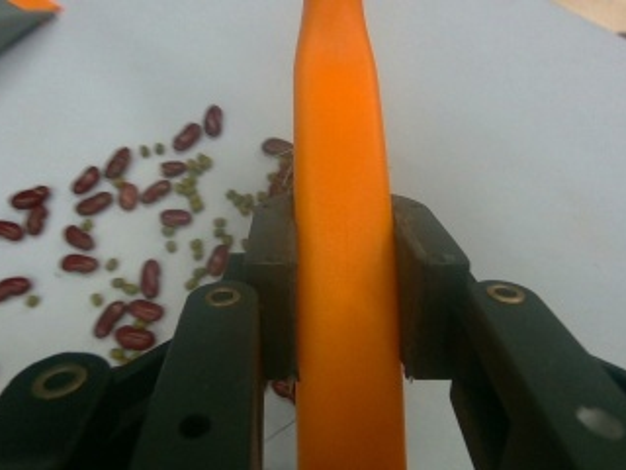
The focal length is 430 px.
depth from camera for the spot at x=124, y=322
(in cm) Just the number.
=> 16.7
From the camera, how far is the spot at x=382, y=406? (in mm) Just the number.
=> 80
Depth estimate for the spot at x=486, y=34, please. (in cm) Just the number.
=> 24.7
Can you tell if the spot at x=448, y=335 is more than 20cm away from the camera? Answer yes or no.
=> no
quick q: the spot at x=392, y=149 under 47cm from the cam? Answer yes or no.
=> yes
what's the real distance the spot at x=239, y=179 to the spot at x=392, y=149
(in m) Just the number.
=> 0.076
